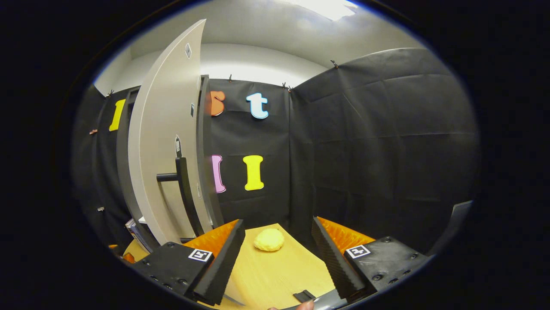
**Question:** How far is pixel column 236, row 114 from me, looking through this camera?
1. 4.6in
2. 9.5in
3. 40.3in
4. 19.5in
**Answer:** 3. 40.3in

**Question:** From where this photo was taken, how far away is pixel column 300, row 199?
1. 45.2in
2. 87.1in
**Answer:** 1. 45.2in

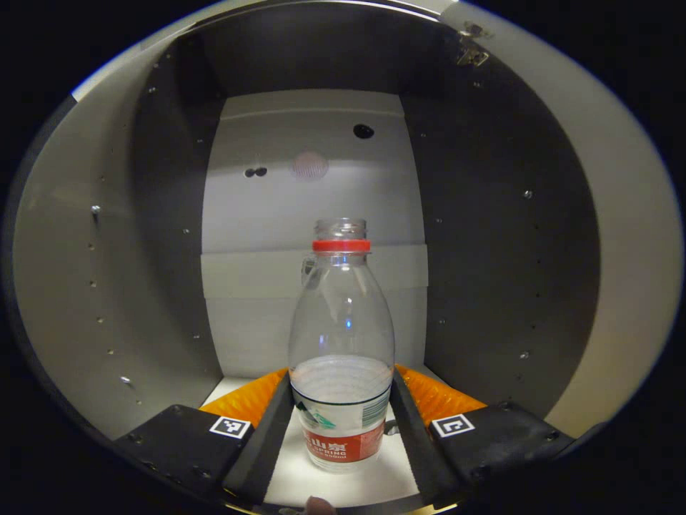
**Question:** How far is pixel column 370, row 134 from me, looking through this camera?
1. 13.4in
2. 6.8in
3. 3.4in
**Answer:** 1. 13.4in

**Question:** From where this photo was taken, how far away is pixel column 248, row 317?
1. 11.8in
2. 5.6in
3. 1.3in
4. 2.6in
**Answer:** 1. 11.8in

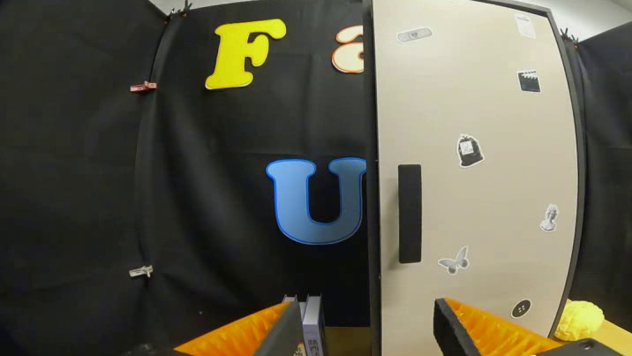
**Question:** How far is pixel column 303, row 185 from me, looking through this camera?
1. 57.7in
2. 33.0in
**Answer:** 2. 33.0in

**Question:** From where this photo was taken, how far away is pixel column 274, row 7?
1. 74.4in
2. 17.5in
3. 36.1in
4. 153.3in
**Answer:** 3. 36.1in

